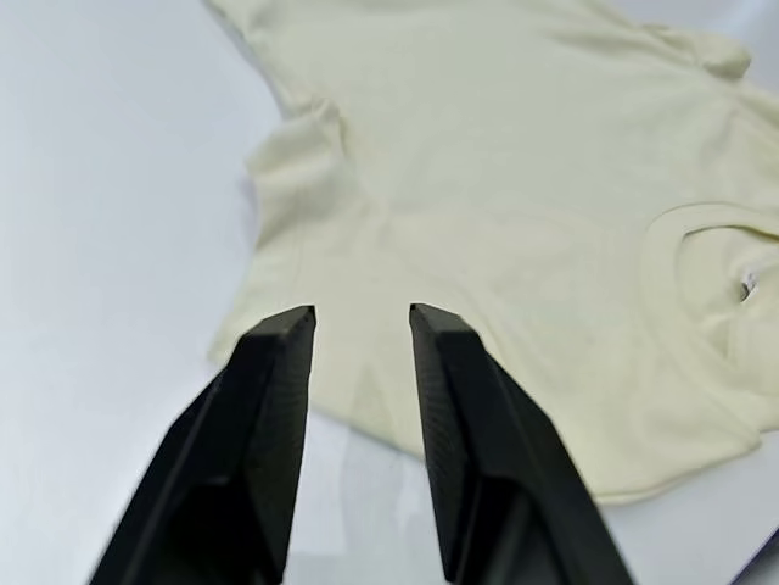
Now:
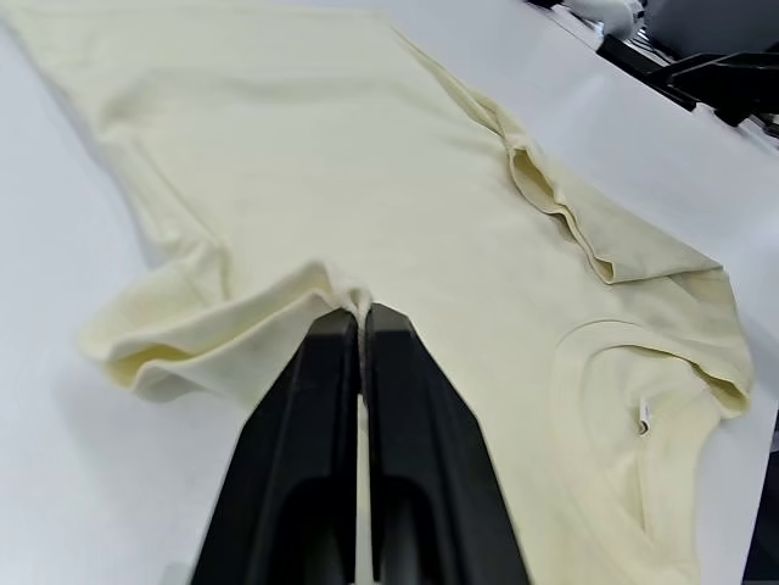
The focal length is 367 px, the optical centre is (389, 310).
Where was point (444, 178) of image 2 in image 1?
[550, 86]
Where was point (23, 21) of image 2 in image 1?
out of view
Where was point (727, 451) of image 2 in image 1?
out of view
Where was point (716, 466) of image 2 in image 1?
out of view
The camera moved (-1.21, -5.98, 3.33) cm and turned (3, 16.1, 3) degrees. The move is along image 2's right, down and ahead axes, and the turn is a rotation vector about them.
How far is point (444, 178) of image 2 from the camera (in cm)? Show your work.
In image 1: (550, 86)
Lens distortion: small
Without the rotation = (550, 86) rotated by (-3, -16.1, -3) degrees = (425, 122)
Shift in y = 122 - 178 = -56 px
Pixels from centre = 122 - 310 = -188 px
Depth = (focal length · move down - pixels from centre · move ahead) / shift = (367 · (-5.98) - (-188) · 3.33) / (-56) = (-2194.66 - (-626.04)) / (-56) = -1568.62 / (-56) = 28.0 cm
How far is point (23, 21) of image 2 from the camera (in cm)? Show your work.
In image 1: out of view, so can't triangulate
Estimated depth ≈ 22.8 cm
